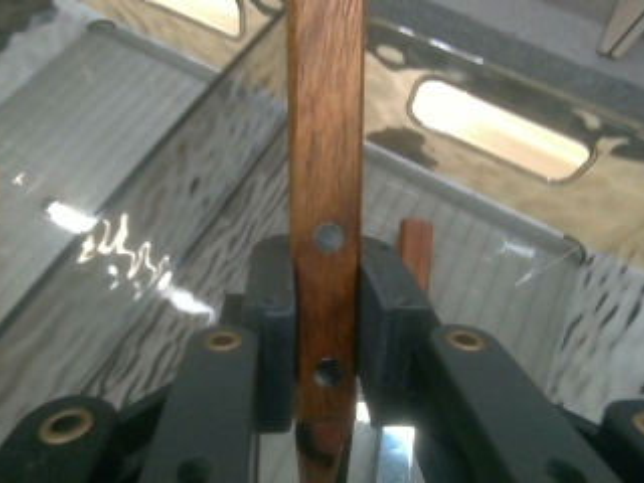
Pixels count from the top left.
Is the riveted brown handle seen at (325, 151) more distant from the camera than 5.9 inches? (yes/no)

no

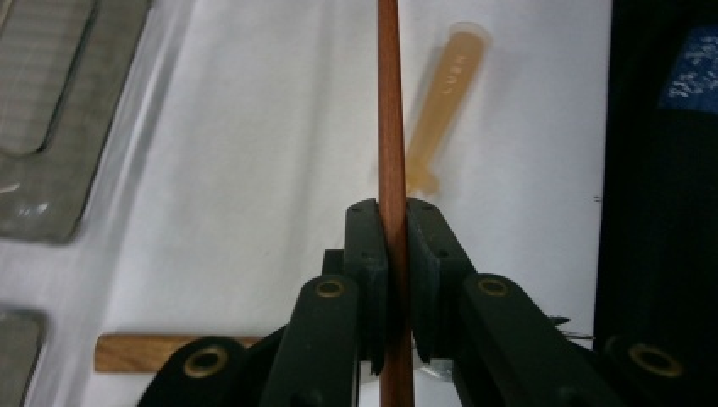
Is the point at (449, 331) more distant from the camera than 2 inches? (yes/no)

yes

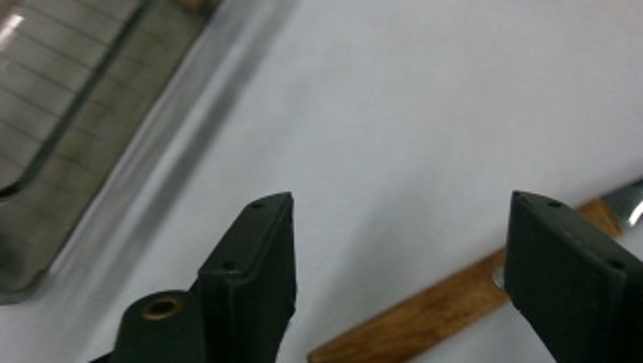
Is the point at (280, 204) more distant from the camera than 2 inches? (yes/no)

yes

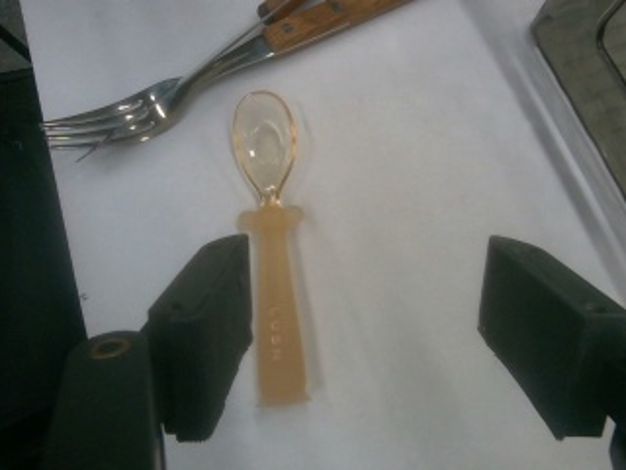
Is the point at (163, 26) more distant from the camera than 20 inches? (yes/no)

no

